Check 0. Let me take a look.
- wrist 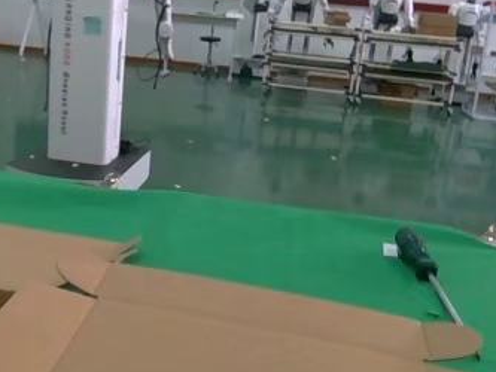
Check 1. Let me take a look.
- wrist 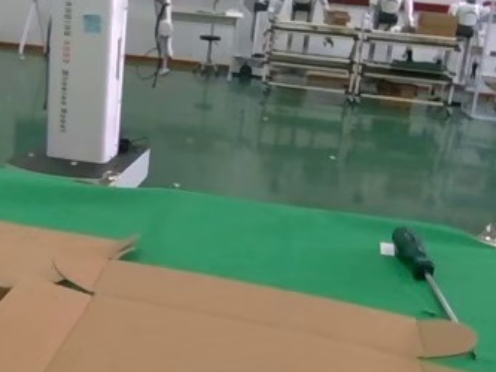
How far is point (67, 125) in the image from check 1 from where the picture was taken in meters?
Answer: 2.50 m
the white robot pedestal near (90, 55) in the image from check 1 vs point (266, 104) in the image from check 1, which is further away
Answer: point (266, 104) in the image from check 1
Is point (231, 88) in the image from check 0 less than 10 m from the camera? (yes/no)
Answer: yes
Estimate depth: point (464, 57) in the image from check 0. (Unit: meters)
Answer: 5.95 m
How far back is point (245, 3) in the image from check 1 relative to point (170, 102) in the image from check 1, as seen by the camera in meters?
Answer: 1.16 m
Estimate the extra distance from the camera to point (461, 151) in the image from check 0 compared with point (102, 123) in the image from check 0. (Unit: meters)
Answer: 2.20 m
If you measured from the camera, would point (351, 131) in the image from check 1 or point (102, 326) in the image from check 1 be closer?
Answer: point (102, 326) in the image from check 1
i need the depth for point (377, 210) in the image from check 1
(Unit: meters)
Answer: 3.31 m
